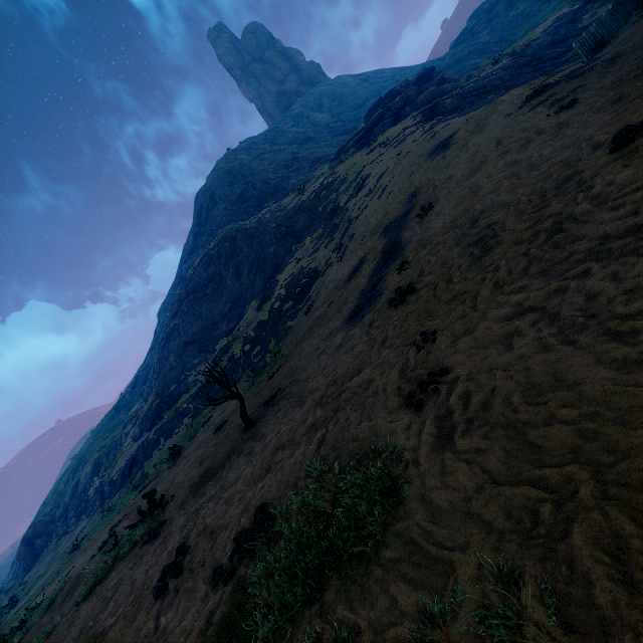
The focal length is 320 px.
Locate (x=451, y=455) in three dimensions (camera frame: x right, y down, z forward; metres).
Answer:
(0.91, 0.94, 2.25)

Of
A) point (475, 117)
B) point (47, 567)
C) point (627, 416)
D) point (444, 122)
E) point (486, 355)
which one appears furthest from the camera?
point (47, 567)

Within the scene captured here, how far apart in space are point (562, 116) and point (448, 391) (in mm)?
7775

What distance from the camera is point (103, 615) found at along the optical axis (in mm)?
5312

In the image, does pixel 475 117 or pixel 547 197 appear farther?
pixel 475 117

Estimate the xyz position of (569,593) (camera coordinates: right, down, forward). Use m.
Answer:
(0.98, 1.07, 1.27)

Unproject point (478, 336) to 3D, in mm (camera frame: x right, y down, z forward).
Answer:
(1564, 145, 3197)

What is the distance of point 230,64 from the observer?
78438 millimetres

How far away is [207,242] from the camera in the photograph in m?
39.4

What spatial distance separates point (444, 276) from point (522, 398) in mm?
3504

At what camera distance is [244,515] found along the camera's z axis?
413 cm

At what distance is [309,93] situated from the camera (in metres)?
66.1

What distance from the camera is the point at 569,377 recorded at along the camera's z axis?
204 centimetres

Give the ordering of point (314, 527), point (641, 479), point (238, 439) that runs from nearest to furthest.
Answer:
1. point (641, 479)
2. point (314, 527)
3. point (238, 439)

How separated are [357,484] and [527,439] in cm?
144

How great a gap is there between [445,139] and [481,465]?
44.2 feet

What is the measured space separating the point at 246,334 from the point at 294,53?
87.6 meters

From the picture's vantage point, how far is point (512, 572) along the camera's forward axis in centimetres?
147

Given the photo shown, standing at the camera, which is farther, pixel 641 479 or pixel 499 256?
pixel 499 256

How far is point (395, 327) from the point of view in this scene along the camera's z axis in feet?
17.7

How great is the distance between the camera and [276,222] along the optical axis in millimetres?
24156

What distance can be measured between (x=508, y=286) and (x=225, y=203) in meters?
40.6

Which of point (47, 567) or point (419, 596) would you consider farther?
point (47, 567)
